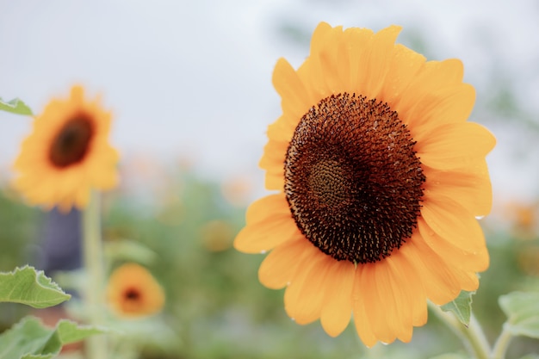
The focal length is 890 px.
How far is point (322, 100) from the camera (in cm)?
46.4
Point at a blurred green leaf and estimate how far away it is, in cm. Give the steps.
Location: (461, 306)
Edge pixels: (458, 318), (465, 291)
Size in pixels = sqrt((465 - 458)**2 + (318 - 291)**2) = 28 px
True size ~ 1.3 cm
Distance = focal length * true size / size in pixels = 890 * 1.3 / 28 = 41.3 cm
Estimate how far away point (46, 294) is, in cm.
39.1
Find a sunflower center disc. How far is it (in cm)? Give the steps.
Location: (353, 179)
Edge pixels: (339, 95), (367, 262)
Size in pixels = sqrt((367 - 339)**2 + (262 - 95)**2) = 169 px
True size ~ 8.7 cm
Distance = focal length * true size / size in pixels = 890 * 8.7 / 169 = 45.8 cm
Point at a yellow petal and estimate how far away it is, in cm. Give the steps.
Location: (306, 287)
Edge pixels: (298, 323), (317, 248)
Size in pixels = sqrt((317 - 298)**2 + (323 - 248)**2) = 77 px
True size ~ 4.1 cm
Distance = focal length * true size / size in pixels = 890 * 4.1 / 77 = 47.4 cm
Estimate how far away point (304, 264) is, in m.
0.480
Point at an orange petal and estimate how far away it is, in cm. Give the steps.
Location: (455, 145)
Edge pixels: (418, 153), (493, 138)
Size in pixels = sqrt((493 - 418)**2 + (153 - 138)**2) = 76 px
True size ~ 3.7 cm
Distance = focal length * true size / size in pixels = 890 * 3.7 / 76 = 43.3 cm
